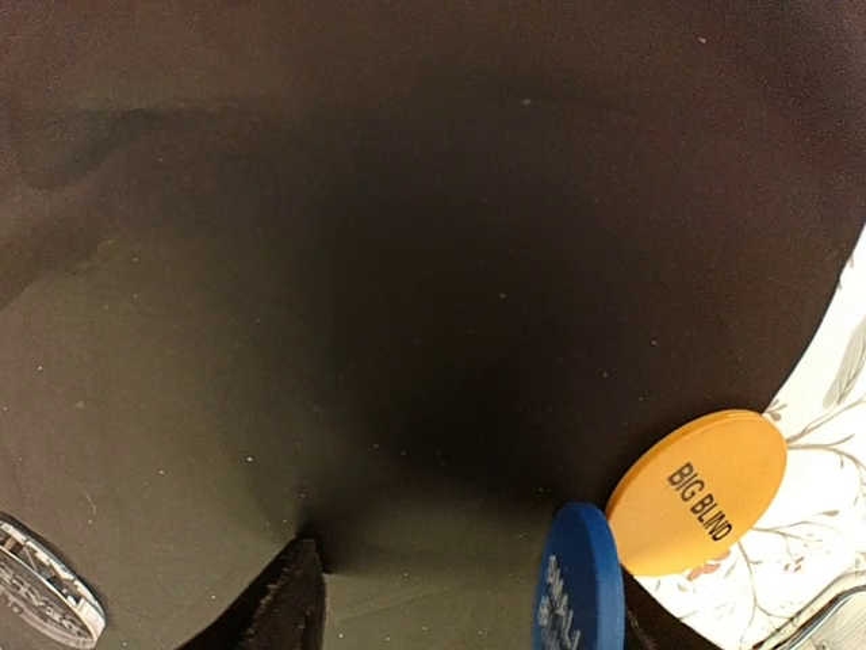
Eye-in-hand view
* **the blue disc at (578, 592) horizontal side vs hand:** Right
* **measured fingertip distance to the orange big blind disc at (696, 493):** 2.3 inches
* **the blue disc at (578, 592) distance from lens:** 2.7 inches
